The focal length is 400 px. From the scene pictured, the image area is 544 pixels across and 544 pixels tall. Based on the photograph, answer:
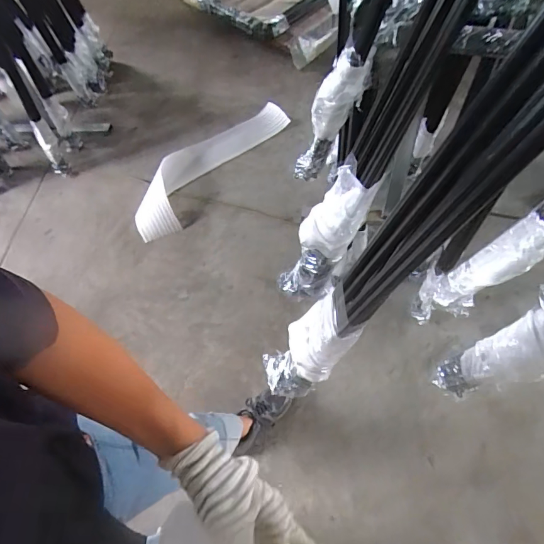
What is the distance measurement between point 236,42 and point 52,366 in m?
1.858

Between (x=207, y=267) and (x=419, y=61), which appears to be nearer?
(x=419, y=61)

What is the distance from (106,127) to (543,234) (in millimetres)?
1785

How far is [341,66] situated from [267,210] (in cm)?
97.8

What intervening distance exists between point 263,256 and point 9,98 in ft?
5.175

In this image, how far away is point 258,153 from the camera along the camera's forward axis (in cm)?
169.9

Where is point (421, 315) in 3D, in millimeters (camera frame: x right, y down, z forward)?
(466, 136, 1268)

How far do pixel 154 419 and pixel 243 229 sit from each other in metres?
1.261

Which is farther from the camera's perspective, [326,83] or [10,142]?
[10,142]

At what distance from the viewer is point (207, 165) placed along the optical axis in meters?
1.631

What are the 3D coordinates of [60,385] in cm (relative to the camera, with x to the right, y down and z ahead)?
(-17.3, 9.2, 32.2)

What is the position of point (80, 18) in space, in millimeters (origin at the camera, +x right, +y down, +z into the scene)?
(-859, -1137, 1777)

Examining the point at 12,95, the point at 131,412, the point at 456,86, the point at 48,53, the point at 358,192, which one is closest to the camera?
the point at 131,412

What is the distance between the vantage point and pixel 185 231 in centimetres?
152.0

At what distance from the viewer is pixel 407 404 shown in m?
1.175

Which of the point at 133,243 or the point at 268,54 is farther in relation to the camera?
the point at 268,54

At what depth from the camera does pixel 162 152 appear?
5.599 feet

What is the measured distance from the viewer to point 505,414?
3.776ft

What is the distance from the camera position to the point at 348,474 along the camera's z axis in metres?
1.133

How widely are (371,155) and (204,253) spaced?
1134 millimetres

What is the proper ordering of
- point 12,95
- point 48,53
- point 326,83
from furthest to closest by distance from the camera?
point 12,95
point 48,53
point 326,83

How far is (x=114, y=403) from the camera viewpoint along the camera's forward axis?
12.89 inches

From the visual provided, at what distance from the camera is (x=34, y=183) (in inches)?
66.73
